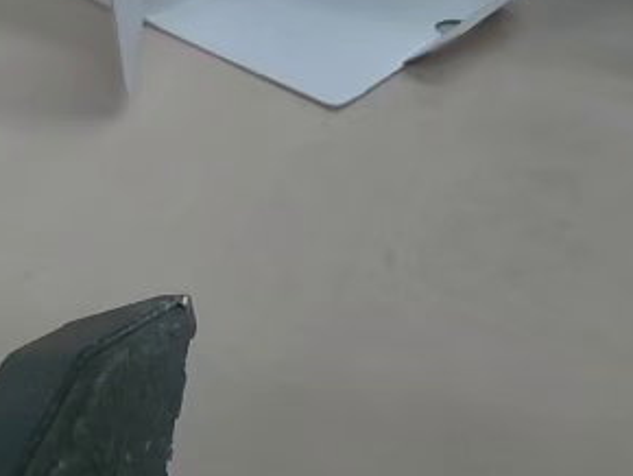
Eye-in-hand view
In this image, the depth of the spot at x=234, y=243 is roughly 23.5 centimetres.
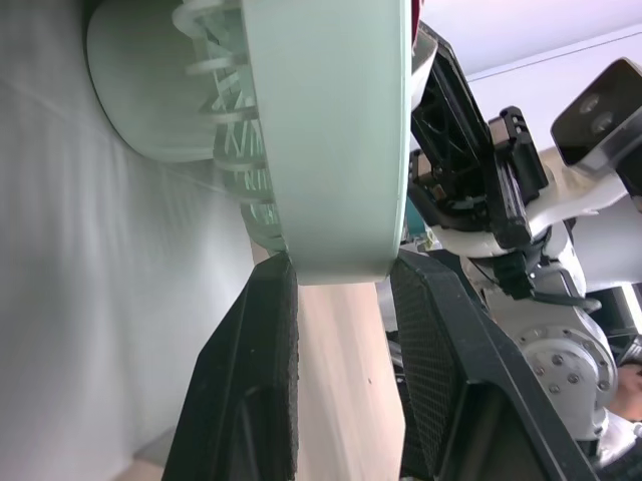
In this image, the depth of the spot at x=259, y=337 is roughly 6.6 centimetres.
